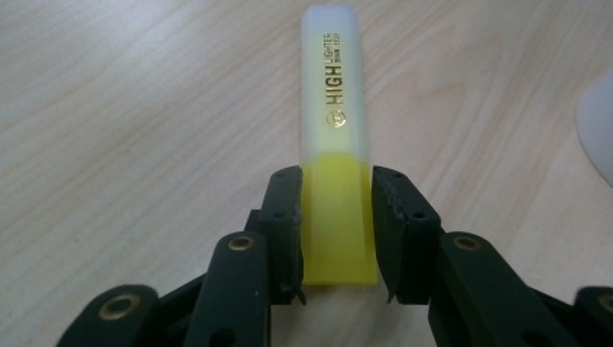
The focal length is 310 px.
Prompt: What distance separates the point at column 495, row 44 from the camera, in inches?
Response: 6.1in

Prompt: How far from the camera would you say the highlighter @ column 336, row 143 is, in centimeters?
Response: 9.9cm

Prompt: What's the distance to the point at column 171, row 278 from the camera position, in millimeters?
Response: 102mm

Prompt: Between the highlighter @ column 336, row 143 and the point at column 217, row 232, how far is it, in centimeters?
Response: 5.1cm

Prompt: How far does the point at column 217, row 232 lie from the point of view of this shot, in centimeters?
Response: 10.9cm

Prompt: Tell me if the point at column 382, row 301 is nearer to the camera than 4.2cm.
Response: No

